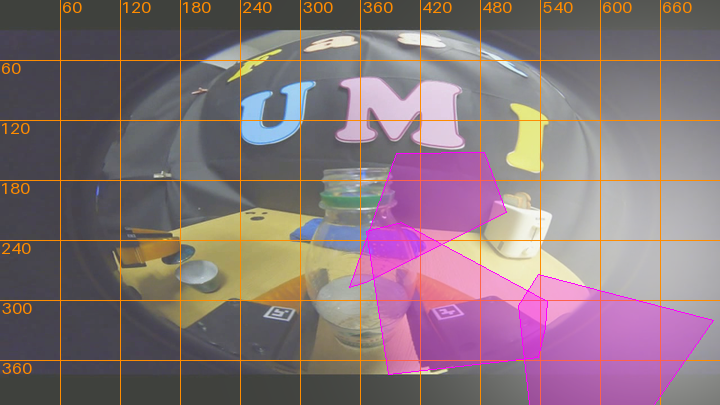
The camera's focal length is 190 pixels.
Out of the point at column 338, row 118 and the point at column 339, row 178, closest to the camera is the point at column 339, row 178.
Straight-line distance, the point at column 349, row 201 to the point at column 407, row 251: 4.5 centimetres.
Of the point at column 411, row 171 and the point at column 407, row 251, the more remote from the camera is the point at column 411, row 171.
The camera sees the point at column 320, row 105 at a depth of 48.6 centimetres.
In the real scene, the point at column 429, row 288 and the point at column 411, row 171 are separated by 47.3 centimetres, point to point.
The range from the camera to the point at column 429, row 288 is 10.4 centimetres.
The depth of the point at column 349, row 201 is 8.0 centimetres.
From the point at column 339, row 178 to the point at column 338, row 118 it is 52.2 centimetres.
